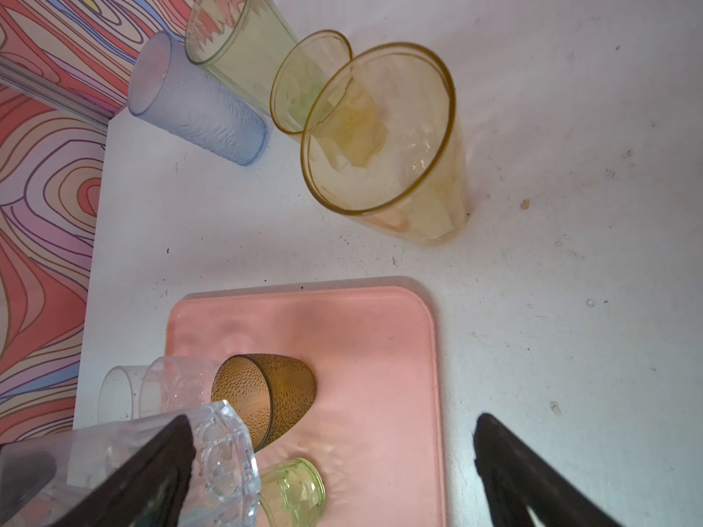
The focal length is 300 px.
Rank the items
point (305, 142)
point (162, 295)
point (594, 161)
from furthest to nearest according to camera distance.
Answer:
point (162, 295)
point (594, 161)
point (305, 142)

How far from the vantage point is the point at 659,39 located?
21.6 cm

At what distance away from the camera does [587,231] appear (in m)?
0.218

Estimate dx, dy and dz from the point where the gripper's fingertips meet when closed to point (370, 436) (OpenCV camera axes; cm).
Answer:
(2.4, 9.4, 17.1)

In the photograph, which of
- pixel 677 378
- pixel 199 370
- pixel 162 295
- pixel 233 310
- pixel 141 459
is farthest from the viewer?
pixel 162 295

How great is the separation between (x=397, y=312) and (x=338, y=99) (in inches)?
6.69

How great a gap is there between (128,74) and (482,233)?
77.0 cm

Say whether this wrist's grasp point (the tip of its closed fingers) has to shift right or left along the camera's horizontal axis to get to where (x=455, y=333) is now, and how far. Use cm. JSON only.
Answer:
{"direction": "right", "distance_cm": 9.2}

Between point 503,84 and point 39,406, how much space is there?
35.91 inches

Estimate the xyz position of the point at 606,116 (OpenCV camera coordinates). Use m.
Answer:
(0.178, -0.097, 0.223)

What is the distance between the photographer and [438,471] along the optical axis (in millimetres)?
236

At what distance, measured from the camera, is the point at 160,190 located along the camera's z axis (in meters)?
0.503

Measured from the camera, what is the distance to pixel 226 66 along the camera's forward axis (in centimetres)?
23.7

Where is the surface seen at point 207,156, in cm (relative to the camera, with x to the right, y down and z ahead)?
(-22.7, -15.8, 44.6)

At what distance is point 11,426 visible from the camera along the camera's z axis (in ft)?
1.686

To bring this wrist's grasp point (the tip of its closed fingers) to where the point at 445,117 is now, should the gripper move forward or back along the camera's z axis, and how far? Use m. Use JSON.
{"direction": "forward", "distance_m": 0.048}

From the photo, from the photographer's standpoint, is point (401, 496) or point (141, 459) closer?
point (141, 459)

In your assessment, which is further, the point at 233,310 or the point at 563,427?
the point at 233,310

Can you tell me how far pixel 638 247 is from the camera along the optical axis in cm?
20.5

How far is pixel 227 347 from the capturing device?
14.35 inches

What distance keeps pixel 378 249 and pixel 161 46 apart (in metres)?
0.282

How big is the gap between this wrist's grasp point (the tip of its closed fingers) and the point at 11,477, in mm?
145

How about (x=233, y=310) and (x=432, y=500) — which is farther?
(x=233, y=310)

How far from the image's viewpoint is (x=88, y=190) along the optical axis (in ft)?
2.166

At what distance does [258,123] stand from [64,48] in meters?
0.520

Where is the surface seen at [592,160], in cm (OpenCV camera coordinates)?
(16.8, -6.8, 22.3)

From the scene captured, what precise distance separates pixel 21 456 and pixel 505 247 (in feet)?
0.999
